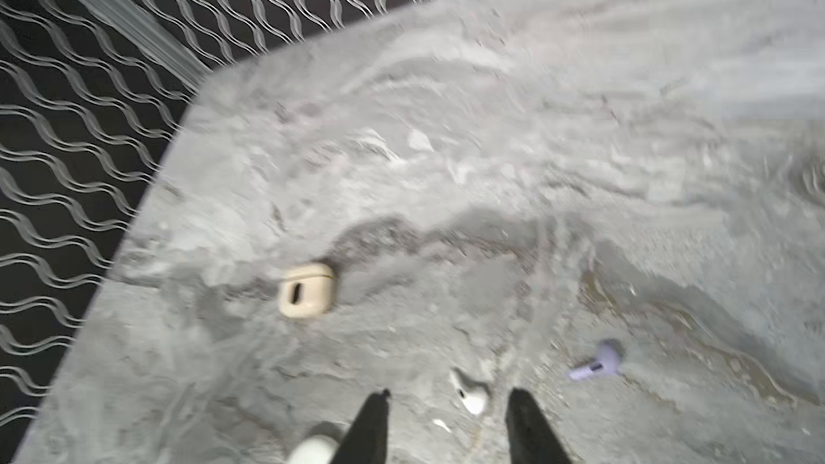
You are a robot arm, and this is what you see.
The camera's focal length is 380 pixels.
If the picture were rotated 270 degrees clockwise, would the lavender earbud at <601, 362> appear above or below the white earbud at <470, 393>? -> above
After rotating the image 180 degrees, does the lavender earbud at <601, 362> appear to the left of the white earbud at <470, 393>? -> yes
